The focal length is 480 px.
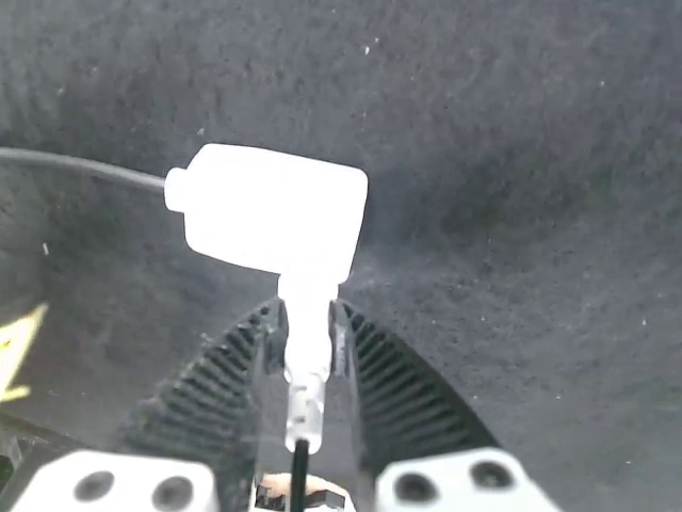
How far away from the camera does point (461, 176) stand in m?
0.137

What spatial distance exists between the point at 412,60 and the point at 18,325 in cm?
18.5

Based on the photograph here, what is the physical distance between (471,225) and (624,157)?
4.3 cm

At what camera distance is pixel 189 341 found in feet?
0.634

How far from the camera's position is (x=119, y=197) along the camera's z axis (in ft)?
0.502

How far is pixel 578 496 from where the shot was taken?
9.24 inches

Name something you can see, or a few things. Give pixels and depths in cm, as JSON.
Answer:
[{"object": "white socket", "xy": [271, 209], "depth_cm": 12.9}, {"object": "white plug", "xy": [306, 356], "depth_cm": 11.6}]

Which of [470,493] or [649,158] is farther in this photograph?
[649,158]

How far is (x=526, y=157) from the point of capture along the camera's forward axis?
131 millimetres

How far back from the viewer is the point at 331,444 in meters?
0.229

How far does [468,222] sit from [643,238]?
5.1cm

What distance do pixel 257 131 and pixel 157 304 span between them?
0.084 metres

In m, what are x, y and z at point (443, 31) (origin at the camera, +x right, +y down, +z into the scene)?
(0.025, -0.051, 0.114)

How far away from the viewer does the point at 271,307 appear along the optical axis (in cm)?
12.3

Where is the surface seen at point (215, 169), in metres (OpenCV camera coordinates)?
(-0.033, -0.022, 0.132)

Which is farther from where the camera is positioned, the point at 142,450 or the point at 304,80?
the point at 304,80

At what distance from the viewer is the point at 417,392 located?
0.095m

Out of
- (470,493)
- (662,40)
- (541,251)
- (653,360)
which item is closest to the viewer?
(470,493)
